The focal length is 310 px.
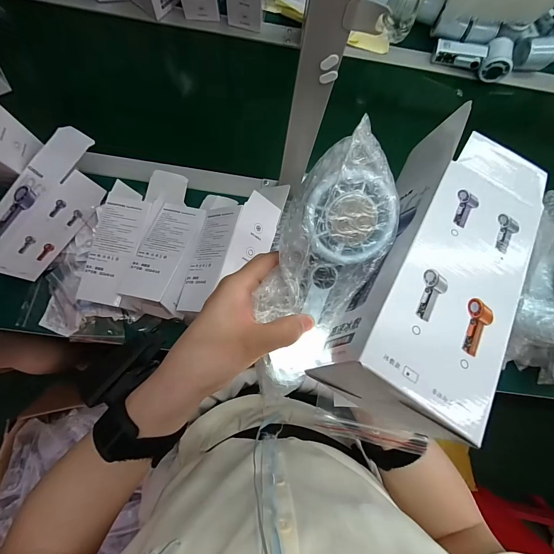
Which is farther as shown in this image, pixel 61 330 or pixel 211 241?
pixel 61 330

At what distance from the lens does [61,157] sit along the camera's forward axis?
472mm

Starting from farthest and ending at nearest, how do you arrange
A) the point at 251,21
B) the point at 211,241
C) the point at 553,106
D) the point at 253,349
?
the point at 553,106
the point at 251,21
the point at 211,241
the point at 253,349

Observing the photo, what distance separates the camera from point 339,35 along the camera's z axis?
0.255m

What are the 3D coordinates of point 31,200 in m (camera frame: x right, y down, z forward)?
(-0.369, -0.115, 0.460)

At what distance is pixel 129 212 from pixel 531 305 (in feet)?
1.921

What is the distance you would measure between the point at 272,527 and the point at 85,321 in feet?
1.518

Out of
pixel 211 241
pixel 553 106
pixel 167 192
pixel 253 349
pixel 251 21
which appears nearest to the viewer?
pixel 253 349

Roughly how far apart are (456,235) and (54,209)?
543 mm

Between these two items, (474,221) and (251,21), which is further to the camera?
(251,21)

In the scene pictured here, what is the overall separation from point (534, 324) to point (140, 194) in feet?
2.052

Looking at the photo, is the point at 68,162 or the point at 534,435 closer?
the point at 68,162

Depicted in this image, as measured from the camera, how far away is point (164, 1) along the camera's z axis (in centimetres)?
59.9

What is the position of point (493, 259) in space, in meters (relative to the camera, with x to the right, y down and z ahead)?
(0.129, -0.010, 0.183)

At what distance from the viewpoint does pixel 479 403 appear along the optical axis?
149 millimetres

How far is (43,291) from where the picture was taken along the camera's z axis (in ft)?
1.739

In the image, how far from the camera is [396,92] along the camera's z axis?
80.9 cm

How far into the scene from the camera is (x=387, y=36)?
642 mm

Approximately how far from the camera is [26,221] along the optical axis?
46.0 centimetres

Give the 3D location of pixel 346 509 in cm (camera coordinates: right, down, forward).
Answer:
(4.9, 16.3, 21.5)

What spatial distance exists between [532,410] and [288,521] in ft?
5.428

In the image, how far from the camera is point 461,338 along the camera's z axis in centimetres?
16.0

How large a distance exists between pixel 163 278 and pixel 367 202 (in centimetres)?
31.9
